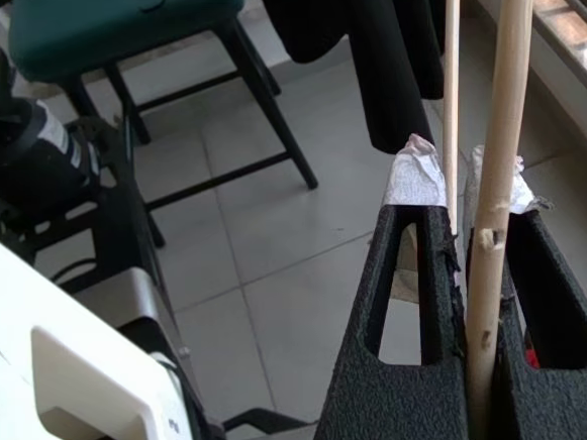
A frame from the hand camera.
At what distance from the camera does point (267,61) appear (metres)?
1.841

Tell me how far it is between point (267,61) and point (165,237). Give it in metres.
0.560

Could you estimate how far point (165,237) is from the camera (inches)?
66.9

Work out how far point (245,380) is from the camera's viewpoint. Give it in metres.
1.409

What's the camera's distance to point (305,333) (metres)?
1.427

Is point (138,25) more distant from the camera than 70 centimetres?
Yes.

